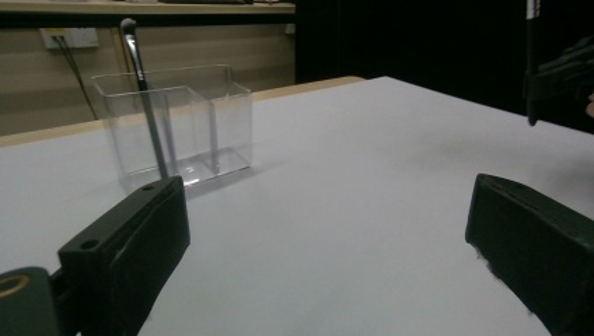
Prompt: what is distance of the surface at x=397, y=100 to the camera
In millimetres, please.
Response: Around 585 millimeters.

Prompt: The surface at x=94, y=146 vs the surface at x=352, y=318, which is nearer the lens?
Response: The surface at x=352, y=318.

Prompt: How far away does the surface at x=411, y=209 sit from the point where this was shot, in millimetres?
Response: Around 296 millimeters.

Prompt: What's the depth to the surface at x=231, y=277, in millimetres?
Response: Around 213 millimeters.

